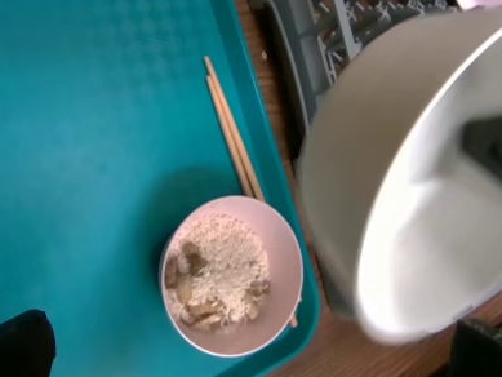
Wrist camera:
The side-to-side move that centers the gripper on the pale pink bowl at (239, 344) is 1 cm to the left.
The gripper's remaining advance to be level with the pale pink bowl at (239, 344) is 17 cm.
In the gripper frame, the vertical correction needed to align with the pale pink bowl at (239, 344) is 18 cm down.
